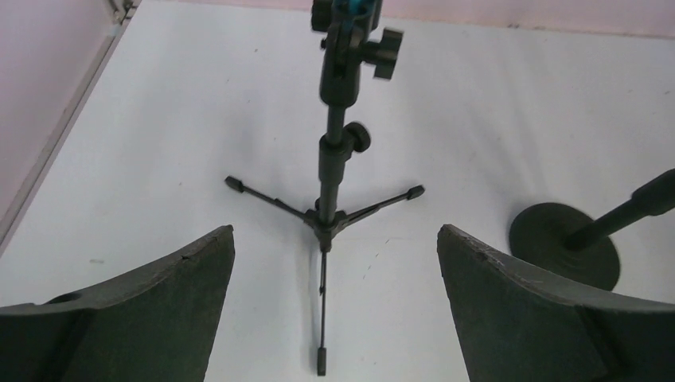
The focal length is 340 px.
Q1. I need the actual distance from the point at (591, 248) to the point at (294, 211), not the on-screen one. (in centimetres) No need to be exact.
A1. 31

Q2. Measure the straight-line distance from the point at (426, 45) to the point at (200, 217). (in centimetres) No need to be exact.
A2. 42

Q3. Find the depth of the point at (197, 185). (in centimetres) No need to be exact.
A3. 37

Q4. Of the point at (426, 45) and the point at (255, 98), which is a longer way from the camera?
A4. point at (426, 45)

Q5. please estimate depth for the point at (591, 248)
(in centimetres) No need to be exact.
A5. 35

